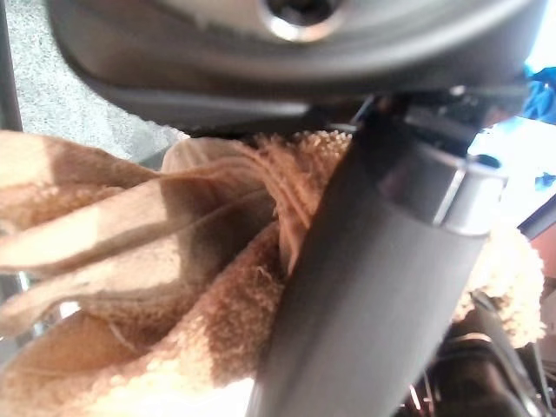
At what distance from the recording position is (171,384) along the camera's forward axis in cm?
7.2

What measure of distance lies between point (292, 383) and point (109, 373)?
0.049 m

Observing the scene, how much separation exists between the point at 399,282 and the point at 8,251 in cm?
11.0

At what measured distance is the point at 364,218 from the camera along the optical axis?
0.061m

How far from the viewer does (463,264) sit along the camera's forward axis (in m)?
0.062

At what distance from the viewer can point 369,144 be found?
62 millimetres

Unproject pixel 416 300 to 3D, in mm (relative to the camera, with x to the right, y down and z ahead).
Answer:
(30, 19, 62)

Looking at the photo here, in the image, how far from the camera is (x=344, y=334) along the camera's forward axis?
6.6 centimetres

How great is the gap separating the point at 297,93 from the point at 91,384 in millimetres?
90

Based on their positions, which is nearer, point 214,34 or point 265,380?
point 214,34

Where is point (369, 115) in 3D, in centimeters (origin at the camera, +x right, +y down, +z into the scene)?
(1.9, -2.5, 6.3)

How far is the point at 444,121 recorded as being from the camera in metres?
0.057

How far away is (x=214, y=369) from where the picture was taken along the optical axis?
0.250ft

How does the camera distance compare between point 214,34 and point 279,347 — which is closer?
point 214,34

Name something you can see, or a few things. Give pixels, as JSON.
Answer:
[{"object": "cloth", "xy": [130, 261]}]

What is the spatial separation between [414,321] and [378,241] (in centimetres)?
2.2

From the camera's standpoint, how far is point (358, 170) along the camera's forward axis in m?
0.062
